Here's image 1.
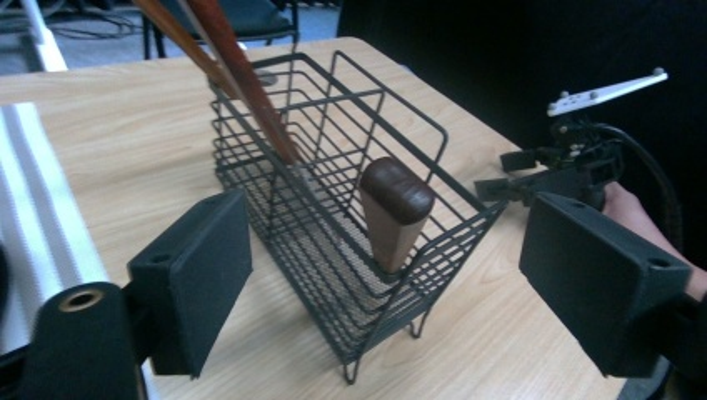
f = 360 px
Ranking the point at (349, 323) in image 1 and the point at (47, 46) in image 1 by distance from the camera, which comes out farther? the point at (47, 46) in image 1
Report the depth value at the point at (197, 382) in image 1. 22.4 centimetres
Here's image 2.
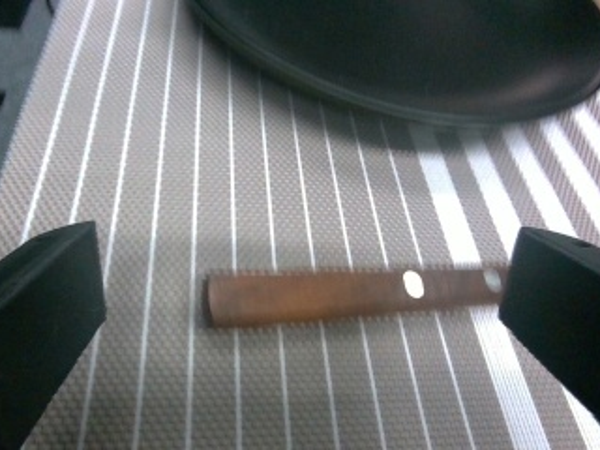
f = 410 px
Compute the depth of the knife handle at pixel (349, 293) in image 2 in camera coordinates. 11.7 centimetres
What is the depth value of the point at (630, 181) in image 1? 102.4 centimetres
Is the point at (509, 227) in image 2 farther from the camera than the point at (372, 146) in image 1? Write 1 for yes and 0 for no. 0
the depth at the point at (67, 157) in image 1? 32.7 centimetres
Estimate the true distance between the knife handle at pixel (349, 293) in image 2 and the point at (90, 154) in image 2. 9.9 centimetres
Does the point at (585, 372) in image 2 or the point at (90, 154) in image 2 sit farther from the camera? the point at (90, 154) in image 2
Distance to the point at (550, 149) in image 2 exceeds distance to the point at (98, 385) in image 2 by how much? 9.0 centimetres
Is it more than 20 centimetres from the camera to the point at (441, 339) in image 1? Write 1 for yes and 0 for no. 1
